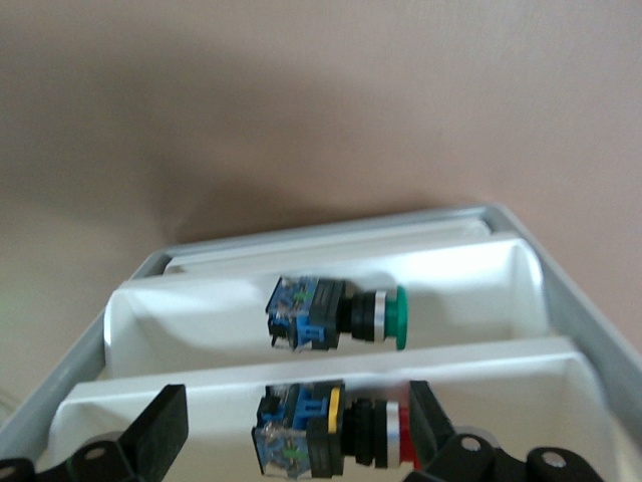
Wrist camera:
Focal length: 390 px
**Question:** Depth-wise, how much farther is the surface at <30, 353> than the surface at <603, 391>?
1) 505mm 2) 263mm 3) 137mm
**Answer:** 2

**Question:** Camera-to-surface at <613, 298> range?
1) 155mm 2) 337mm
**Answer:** 2

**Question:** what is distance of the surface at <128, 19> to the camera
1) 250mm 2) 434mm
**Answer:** 1

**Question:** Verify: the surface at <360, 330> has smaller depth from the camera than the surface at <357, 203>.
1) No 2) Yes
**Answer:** 2

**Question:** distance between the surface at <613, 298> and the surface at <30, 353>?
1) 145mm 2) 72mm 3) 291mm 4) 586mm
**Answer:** 4

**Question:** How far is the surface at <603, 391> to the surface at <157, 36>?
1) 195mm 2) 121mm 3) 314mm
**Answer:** 3

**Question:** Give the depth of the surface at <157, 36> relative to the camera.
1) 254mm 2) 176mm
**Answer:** 1

